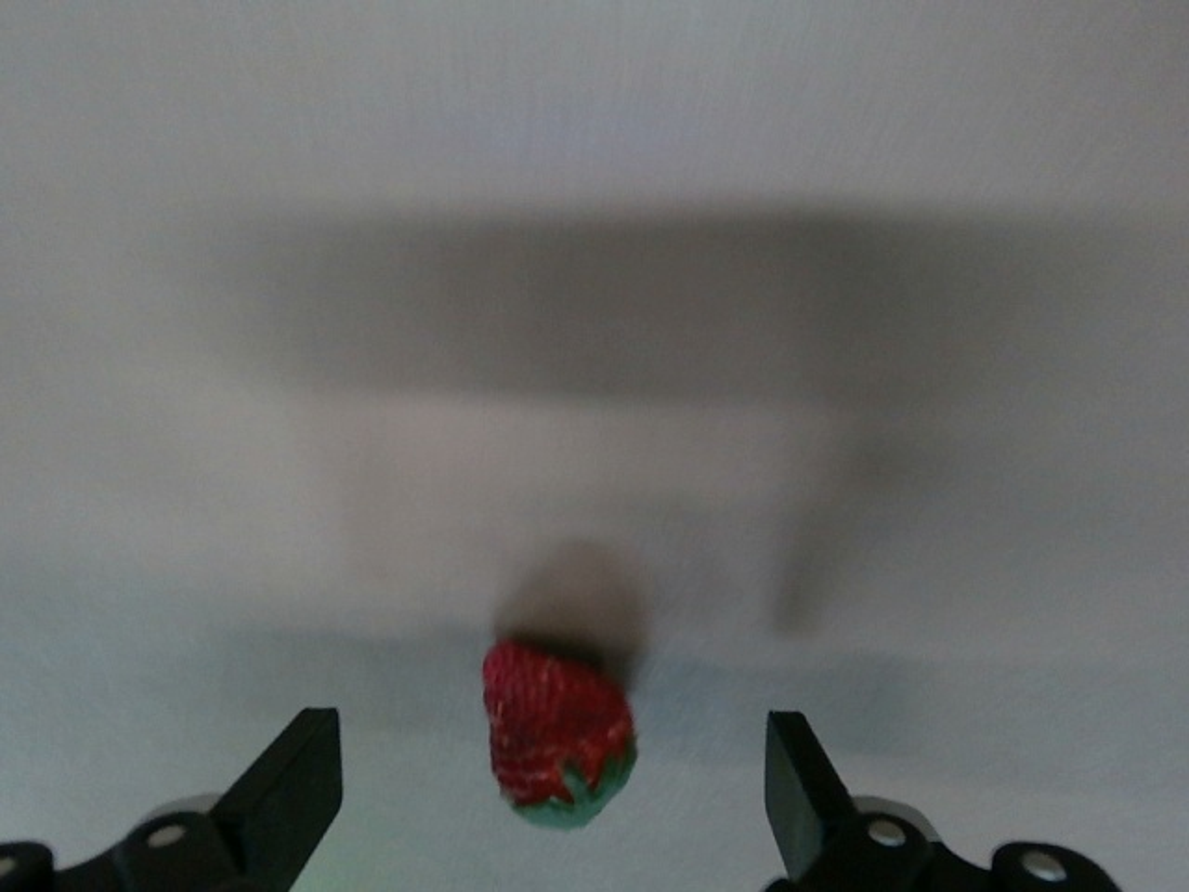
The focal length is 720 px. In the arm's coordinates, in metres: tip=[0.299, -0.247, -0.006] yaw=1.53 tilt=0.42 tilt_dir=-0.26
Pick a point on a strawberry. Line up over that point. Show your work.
Strawberry: pixel (554, 731)
Where the gripper would land: (555, 726)
Error right in the image ≈ 0.002 m
Error up in the image ≈ 0.010 m
Image right, in the arm's axes = (cos(yaw), sin(yaw)) = (cos(1.53), sin(1.53)) = (0.041, 0.999)
Image up, in the arm's axes = (-sin(yaw), cos(yaw)) = (-0.999, 0.041)
Move = error right · image right + error up · image up = 0.002 · (0.041, 0.999) + 0.010 · (-0.999, 0.041) = (-0.010, 0.002) m
Target = tip + move = (0.299, -0.247) + (-0.010, 0.002) = (0.289, -0.245) m
Length of the move = √((-0.010)² + 0.002²) = 0.010 m
Lined up before moving (within 0.02 m)? 0.010 < 0.02, so yes
